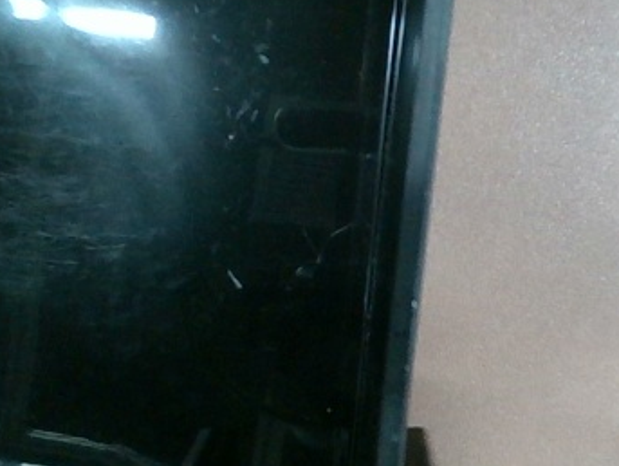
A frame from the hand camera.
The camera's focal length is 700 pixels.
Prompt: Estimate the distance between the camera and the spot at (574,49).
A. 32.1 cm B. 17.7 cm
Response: B. 17.7 cm

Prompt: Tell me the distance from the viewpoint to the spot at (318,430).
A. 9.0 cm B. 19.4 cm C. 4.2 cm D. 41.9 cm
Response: B. 19.4 cm

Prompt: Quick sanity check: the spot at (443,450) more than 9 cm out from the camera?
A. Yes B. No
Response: A. Yes

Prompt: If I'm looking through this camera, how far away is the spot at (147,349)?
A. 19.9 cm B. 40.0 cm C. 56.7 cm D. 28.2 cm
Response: A. 19.9 cm

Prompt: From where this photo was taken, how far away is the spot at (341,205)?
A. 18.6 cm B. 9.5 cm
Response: A. 18.6 cm

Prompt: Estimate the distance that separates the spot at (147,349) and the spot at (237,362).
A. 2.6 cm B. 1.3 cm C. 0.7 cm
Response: A. 2.6 cm

